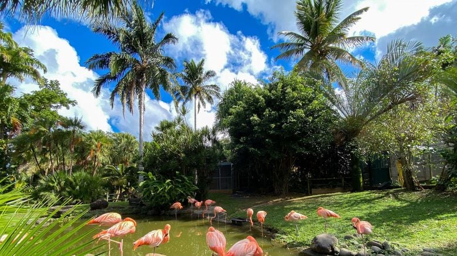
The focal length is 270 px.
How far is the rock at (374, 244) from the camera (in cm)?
567.2
